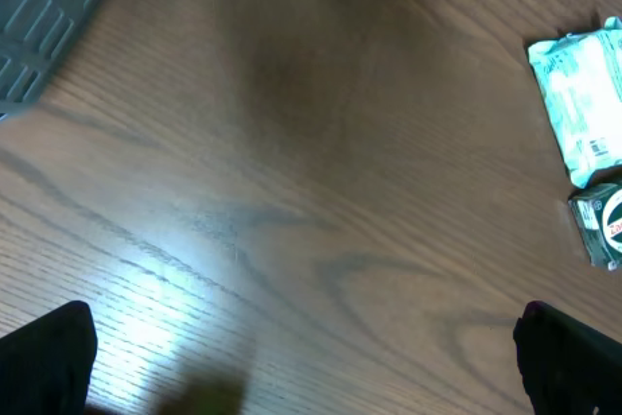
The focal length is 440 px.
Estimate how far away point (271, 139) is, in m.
0.33
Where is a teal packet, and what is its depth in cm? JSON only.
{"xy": [602, 124], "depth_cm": 34.1}
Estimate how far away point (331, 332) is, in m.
0.34
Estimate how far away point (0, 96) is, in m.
0.25
